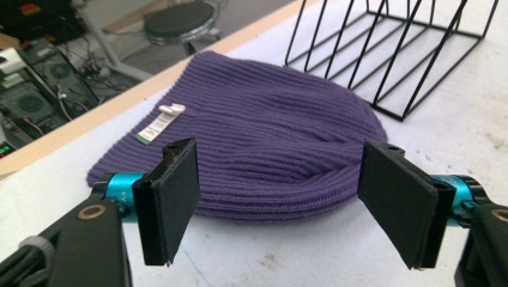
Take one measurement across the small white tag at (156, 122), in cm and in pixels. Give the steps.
True size ~ 5.5 cm
Edge pixels: (139, 139), (176, 104)
Apparent size = sqrt((176 - 139)**2 + (139 - 104)**2) = 51 px
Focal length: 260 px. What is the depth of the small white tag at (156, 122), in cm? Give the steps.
Distance from the camera = focal length * true size / apparent size = 260 * 5.5 / 51 = 28.0 cm
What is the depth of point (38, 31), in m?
2.136
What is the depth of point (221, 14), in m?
2.208
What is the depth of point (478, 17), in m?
0.359
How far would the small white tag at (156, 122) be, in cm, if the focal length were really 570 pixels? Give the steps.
Distance from the camera = focal length * true size / apparent size = 570 * 5.5 / 51 = 61.5 cm
